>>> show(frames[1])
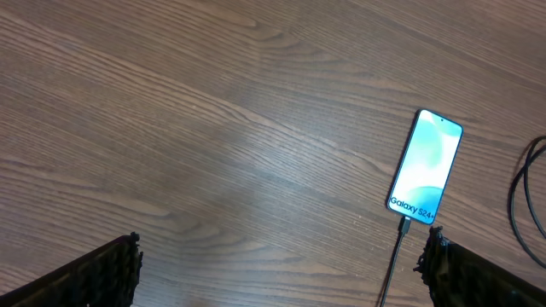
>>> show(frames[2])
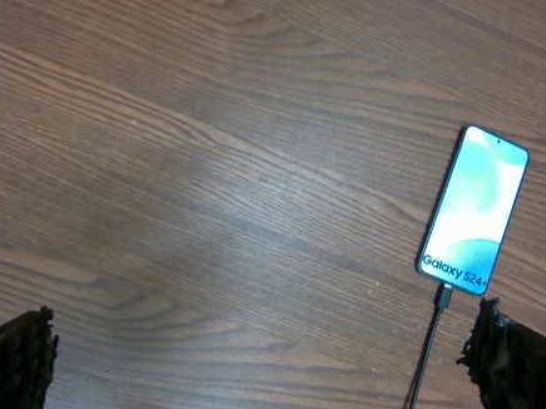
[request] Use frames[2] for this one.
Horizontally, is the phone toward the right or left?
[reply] right
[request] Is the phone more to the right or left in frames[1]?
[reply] right
